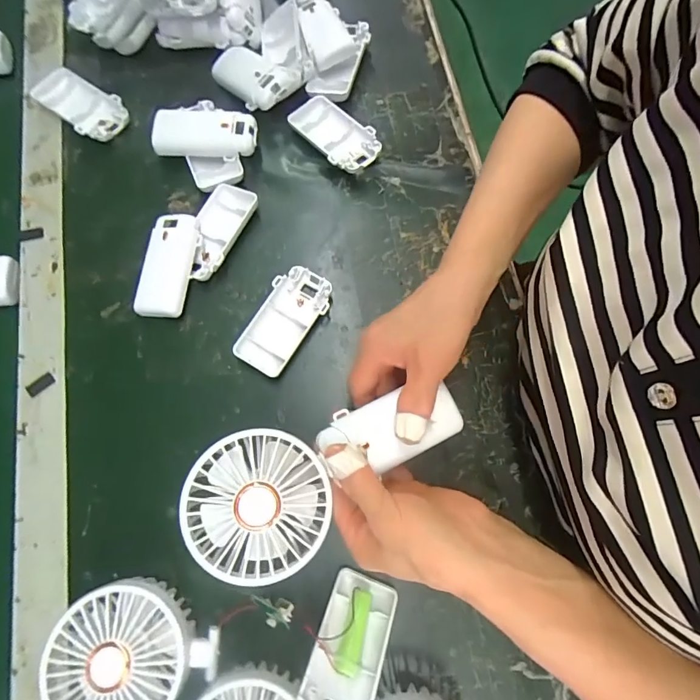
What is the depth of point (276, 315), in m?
0.351
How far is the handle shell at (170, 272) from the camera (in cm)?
36.9
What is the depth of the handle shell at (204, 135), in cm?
39.8
